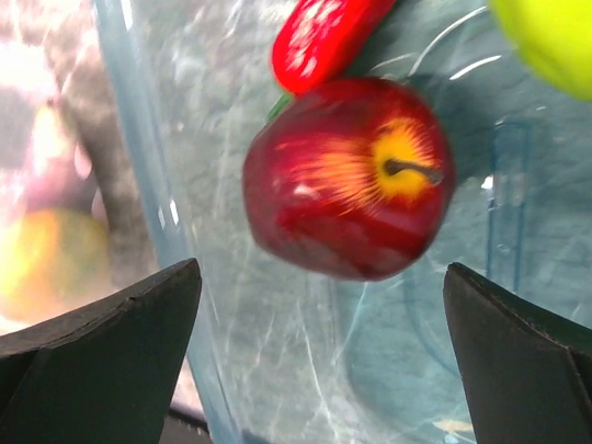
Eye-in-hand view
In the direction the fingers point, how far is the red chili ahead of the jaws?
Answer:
approx. 7.5 centimeters
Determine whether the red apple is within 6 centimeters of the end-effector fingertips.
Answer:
yes
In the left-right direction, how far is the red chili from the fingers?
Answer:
0.6 centimeters to the right
